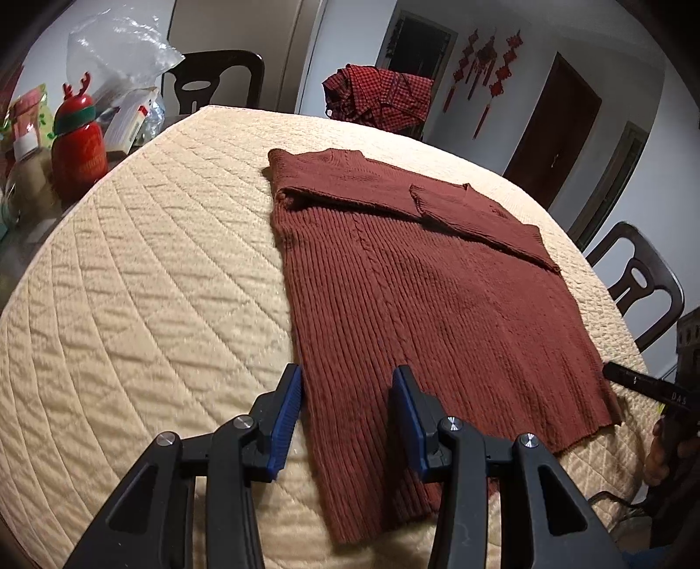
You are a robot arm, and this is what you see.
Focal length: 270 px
What's the camera depth reading for the point at [240, 191]?
(A) 23 centimeters (B) 41 centimeters (C) 13 centimeters
Answer:
(A) 23 centimeters
Tell me: the point at [526, 104] or the point at [228, 89], which is nearer the camera?
(A) the point at [228, 89] (B) the point at [526, 104]
Answer:
(A) the point at [228, 89]
The point at [460, 262] is how far from the camera?
(A) 14 centimeters (B) 22 centimeters
Answer:
(B) 22 centimeters
Along the viewing direction, how far away is the point at [349, 521]?
(A) 2 centimeters (B) 4 centimeters (C) 1 centimeter (D) 8 centimeters
Answer:
(D) 8 centimeters
in the picture how much farther away the point at [261, 496] is than the point at [249, 469]
(A) 4 centimeters (B) 7 centimeters (C) 2 centimeters
Answer:
(C) 2 centimeters
